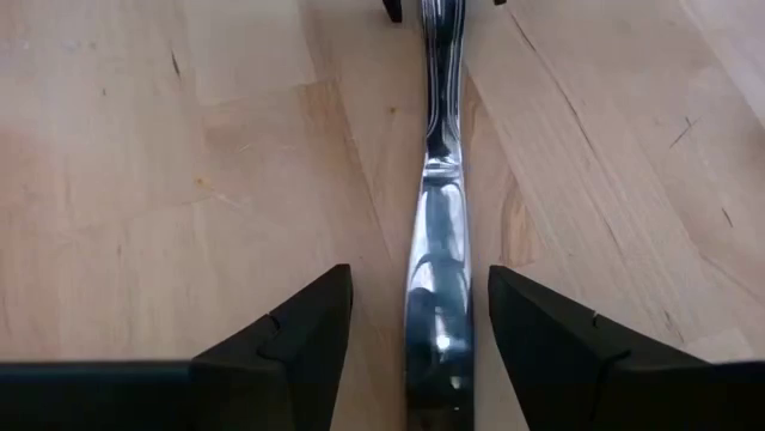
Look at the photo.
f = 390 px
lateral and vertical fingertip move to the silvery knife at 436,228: 3 millimeters to the right / 19 millimeters up
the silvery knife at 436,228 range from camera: 99 millimeters
